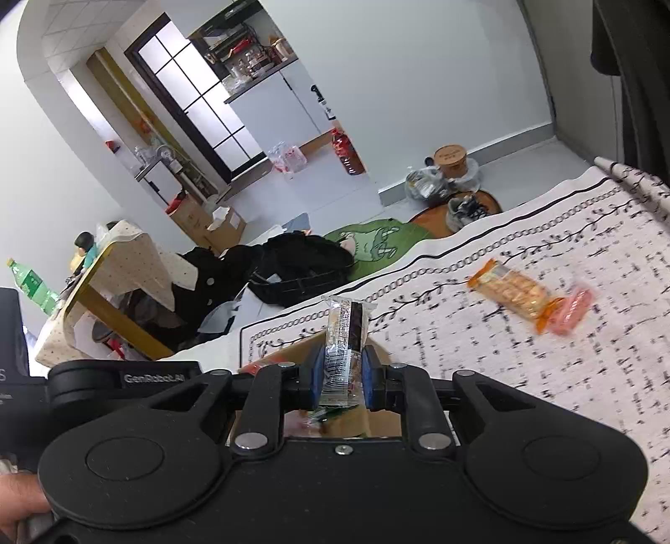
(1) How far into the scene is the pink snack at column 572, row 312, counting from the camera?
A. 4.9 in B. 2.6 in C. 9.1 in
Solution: C. 9.1 in
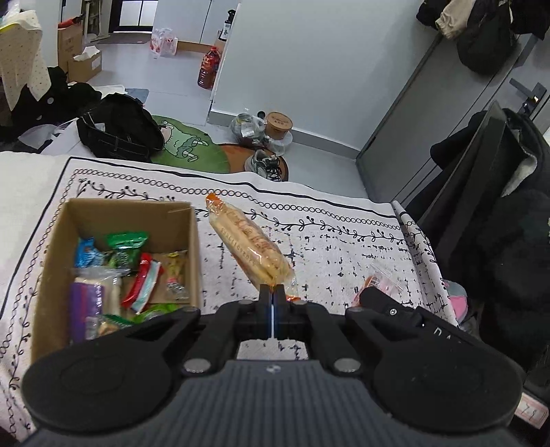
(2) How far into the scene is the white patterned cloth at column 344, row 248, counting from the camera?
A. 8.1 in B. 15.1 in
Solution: B. 15.1 in
